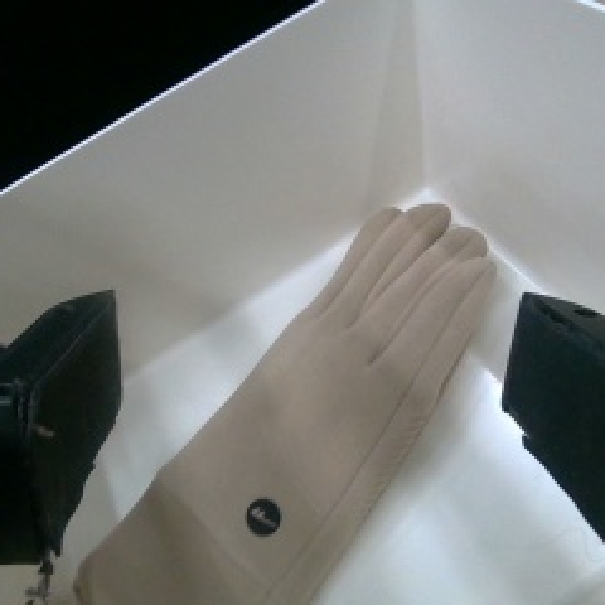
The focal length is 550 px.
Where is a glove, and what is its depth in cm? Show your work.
Position in the image: (235, 533)
Endpoints: (241, 385), (377, 498)
Size in the image = sqrt((377 - 241)^2 + (498 - 385)^2) = 177 px
True size: about 7.9 cm
Distance from the camera = focal length * true size / size in the image = 550 * 7.9 / 177 = 24.5 cm
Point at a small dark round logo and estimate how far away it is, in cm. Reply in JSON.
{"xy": [260, 512], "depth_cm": 23.5}
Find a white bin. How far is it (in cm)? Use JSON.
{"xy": [596, 132], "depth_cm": 18.9}
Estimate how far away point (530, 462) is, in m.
0.231
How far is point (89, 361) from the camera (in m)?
0.081
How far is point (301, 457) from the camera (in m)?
0.239
